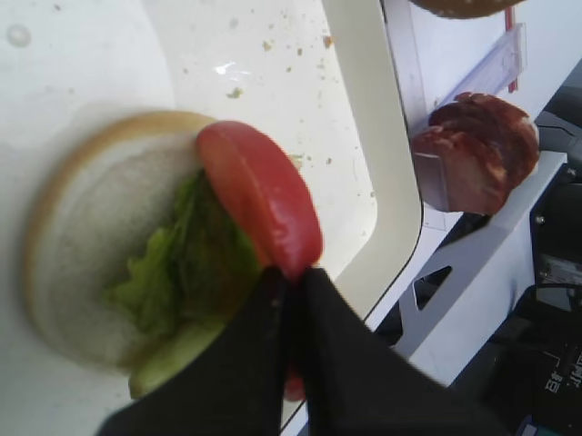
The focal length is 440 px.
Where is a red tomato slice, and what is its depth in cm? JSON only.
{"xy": [259, 195], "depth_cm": 11.2}
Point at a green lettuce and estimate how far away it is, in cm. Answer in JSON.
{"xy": [182, 272], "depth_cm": 13.3}
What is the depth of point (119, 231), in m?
0.134
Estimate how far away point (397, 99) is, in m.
0.209
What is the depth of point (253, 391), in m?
0.063
